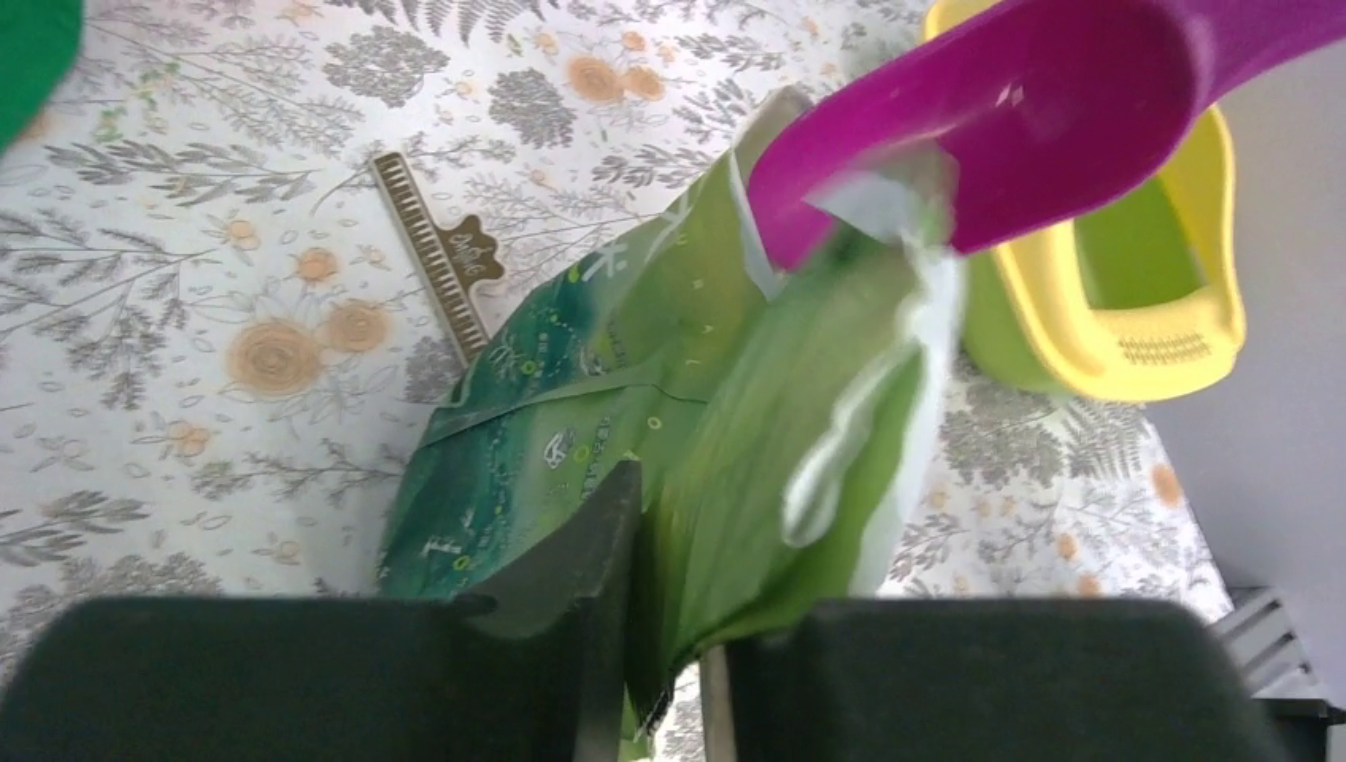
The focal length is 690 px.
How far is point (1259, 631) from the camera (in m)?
0.624
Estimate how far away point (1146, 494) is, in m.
0.620
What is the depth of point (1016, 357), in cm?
51.2
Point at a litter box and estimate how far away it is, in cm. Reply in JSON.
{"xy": [1124, 254], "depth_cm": 65.9}
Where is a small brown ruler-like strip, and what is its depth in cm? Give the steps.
Location: (451, 253)
Endpoints: (416, 262), (482, 232)
Span in the image = sqrt((482 - 416)^2 + (262 - 232)^2) = 72 px
Actual span ≈ 4.0 cm
Distance = focal length * actual span / span in the image = 690 * 4.0 / 72 = 38.3 cm
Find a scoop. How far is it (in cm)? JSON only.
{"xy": [1057, 94], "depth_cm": 16.3}
